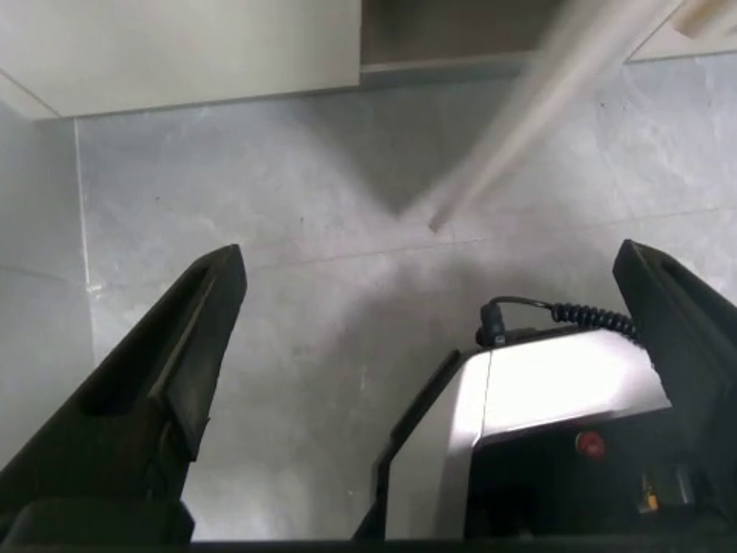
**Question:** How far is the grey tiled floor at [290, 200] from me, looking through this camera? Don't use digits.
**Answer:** eighty-one centimetres

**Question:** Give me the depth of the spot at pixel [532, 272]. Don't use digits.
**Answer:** eighty centimetres

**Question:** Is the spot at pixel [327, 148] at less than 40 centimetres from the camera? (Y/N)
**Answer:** N

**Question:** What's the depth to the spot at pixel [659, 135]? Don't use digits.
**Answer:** eighty-four centimetres

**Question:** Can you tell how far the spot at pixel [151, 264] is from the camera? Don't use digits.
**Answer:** seventy-eight centimetres

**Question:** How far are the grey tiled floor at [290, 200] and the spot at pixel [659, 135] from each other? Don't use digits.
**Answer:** sixty-four centimetres

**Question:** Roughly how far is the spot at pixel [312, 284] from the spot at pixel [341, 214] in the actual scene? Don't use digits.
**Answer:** twelve centimetres

